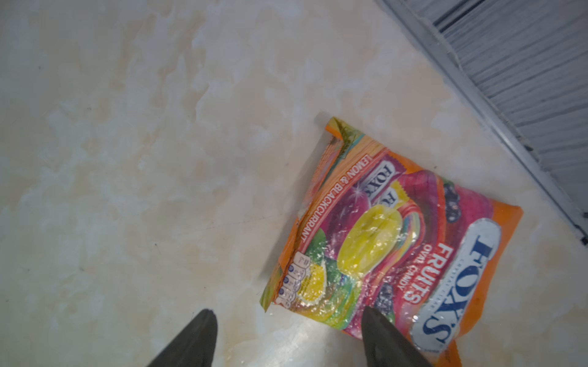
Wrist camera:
From where this photo was taken, how far away is pixel <151, 167>? No need to be exact.
16 cm
What is the distance between the camera and pixel <360, 275>? No need to be exact.
14 cm
Q: distance between pixel <236, 64> and pixel <61, 46>? No need to be exact.
13 cm
What is the distance between the camera and pixel <61, 46>? No need to be exact.
15 cm
